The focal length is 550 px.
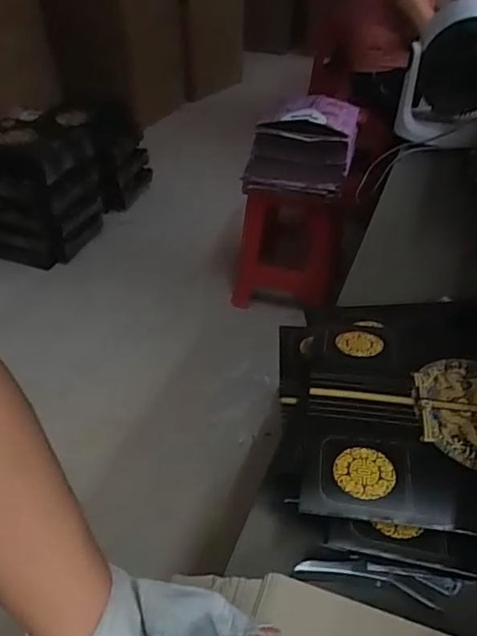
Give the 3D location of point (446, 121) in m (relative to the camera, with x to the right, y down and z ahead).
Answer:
(0.524, -0.492, 1.417)

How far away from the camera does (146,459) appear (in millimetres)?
1658

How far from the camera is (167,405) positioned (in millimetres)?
1727

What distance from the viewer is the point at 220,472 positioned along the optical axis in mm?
1633

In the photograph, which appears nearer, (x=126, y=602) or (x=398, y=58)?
(x=126, y=602)

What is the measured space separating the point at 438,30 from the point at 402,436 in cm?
111.2

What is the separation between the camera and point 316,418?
55.1 centimetres

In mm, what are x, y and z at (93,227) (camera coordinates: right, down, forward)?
(-619, -383, 2370)

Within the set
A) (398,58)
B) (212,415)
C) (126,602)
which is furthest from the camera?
(398,58)

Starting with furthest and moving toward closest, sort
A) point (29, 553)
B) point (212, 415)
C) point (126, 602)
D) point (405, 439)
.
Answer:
point (212, 415), point (405, 439), point (126, 602), point (29, 553)

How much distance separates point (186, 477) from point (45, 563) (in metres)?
1.34

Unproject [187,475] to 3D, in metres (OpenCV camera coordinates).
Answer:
(-0.153, 0.477, 1.631)

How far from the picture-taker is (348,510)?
1.541 ft

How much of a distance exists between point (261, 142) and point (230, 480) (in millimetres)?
1081

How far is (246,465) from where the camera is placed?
1628mm

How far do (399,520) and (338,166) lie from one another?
1507 mm

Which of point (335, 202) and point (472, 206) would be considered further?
point (335, 202)

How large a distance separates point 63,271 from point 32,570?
2.56 metres

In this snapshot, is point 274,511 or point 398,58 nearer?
point 274,511

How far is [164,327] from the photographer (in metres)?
2.29

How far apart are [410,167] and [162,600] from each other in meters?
1.20

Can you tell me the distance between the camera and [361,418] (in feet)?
1.80

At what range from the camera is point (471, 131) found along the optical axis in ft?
4.16
